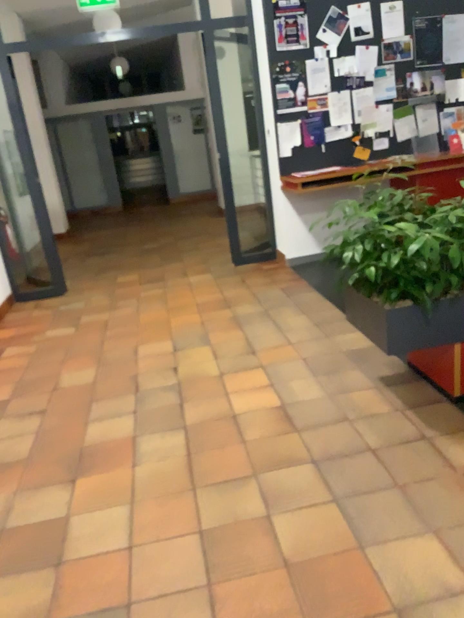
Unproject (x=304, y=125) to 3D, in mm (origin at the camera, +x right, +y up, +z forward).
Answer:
(693, 1665, 4879)

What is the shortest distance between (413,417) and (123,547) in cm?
137

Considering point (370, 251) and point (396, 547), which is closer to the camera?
point (396, 547)

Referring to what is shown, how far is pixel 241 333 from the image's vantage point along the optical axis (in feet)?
12.0

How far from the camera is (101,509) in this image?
80.2 inches

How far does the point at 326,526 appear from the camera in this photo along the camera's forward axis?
180cm

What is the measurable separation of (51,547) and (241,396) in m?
1.22

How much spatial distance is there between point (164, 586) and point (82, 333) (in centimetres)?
272

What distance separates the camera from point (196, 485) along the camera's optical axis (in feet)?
6.92

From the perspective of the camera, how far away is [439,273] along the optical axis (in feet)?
6.95

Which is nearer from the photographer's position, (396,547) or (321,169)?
(396,547)

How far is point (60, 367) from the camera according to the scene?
350 centimetres

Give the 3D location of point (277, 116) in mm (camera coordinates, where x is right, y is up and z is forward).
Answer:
(437, 1734, 4816)

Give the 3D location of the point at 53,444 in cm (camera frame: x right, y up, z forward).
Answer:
(-88, -70, 256)

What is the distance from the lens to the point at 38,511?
208 centimetres

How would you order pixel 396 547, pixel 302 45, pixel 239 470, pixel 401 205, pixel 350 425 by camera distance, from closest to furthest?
pixel 396 547, pixel 239 470, pixel 350 425, pixel 401 205, pixel 302 45

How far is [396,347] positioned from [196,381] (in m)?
1.23

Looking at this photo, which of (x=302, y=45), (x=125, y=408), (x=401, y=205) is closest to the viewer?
(x=401, y=205)

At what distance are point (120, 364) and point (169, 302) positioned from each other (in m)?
1.25

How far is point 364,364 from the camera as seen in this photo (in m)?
2.94

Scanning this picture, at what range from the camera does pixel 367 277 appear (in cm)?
221

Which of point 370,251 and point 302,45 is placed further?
point 302,45

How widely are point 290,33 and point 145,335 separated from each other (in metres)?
2.98
